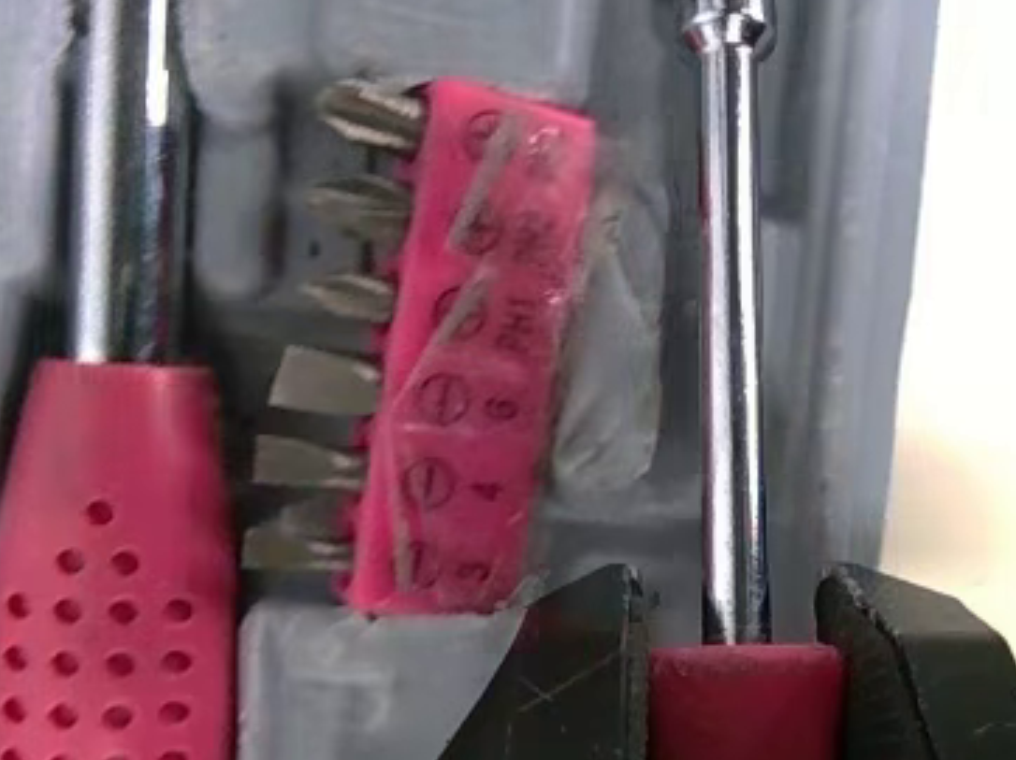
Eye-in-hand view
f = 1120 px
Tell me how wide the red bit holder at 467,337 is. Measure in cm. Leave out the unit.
1.6

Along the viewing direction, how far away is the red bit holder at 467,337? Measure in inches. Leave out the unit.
4.0

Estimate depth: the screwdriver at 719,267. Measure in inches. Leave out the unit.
4.0

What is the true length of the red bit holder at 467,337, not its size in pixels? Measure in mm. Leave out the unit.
48

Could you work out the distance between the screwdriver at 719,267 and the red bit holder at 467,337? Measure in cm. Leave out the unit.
2.4

